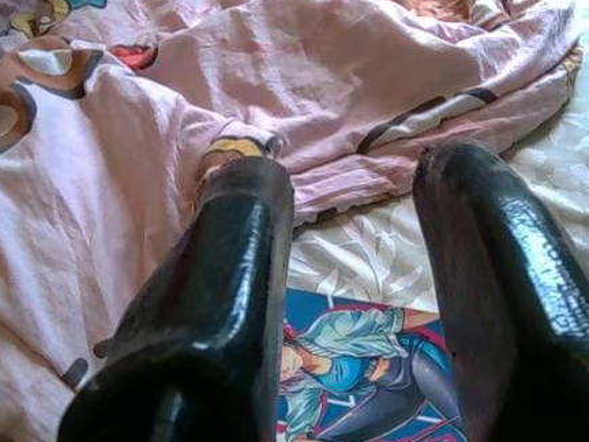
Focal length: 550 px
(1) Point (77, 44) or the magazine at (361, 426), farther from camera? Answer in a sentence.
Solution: Of point (77, 44) and the magazine at (361, 426), the one with the larger depth is point (77, 44).
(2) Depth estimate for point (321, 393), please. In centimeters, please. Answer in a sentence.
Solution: Along the camera's viewing axis, point (321, 393) is 35.8 cm out.
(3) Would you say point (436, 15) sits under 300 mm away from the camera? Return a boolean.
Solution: False
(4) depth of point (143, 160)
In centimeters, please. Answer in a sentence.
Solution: The range from the camera to point (143, 160) is 41.7 cm.
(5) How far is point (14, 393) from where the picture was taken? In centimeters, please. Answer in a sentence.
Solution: In this image, the depth of point (14, 393) is roughly 33.7 cm.
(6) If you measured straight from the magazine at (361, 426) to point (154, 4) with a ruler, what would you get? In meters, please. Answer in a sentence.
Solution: The magazine at (361, 426) and point (154, 4) are 0.524 m apart.
